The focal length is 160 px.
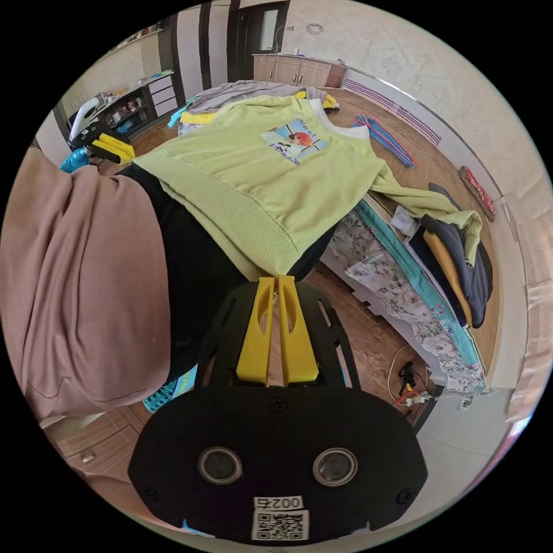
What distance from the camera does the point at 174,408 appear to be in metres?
0.039

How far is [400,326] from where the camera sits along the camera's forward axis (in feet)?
2.466

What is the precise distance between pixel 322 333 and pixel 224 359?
0.155 ft

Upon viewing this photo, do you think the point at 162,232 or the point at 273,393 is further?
the point at 162,232

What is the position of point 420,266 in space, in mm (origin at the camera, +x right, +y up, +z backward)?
(419, 34, -361)

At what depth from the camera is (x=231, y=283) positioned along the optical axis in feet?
0.647

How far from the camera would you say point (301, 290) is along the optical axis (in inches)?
3.99

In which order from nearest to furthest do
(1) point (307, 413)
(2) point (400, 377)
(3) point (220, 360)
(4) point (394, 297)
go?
(1) point (307, 413)
(3) point (220, 360)
(4) point (394, 297)
(2) point (400, 377)

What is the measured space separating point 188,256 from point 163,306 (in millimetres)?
67

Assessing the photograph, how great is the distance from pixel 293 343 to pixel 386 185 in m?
0.498

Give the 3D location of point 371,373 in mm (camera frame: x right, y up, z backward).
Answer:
(595, -599, -812)

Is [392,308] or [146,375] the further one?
[392,308]

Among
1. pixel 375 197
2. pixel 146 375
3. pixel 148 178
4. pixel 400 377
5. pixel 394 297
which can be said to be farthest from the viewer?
pixel 400 377

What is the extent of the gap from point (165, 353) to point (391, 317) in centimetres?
100.7

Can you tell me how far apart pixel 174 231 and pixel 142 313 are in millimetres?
111

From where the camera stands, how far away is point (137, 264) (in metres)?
0.131

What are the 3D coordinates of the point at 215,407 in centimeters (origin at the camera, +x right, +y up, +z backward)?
(-2.1, -4.4, -4.2)

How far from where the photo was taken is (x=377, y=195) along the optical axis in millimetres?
379

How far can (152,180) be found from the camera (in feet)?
0.692

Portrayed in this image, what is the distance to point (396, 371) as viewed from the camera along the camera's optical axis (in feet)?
2.673

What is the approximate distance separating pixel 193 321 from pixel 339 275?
812 millimetres

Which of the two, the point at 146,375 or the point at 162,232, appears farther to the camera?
the point at 162,232

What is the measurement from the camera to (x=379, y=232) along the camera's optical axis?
40.1 cm
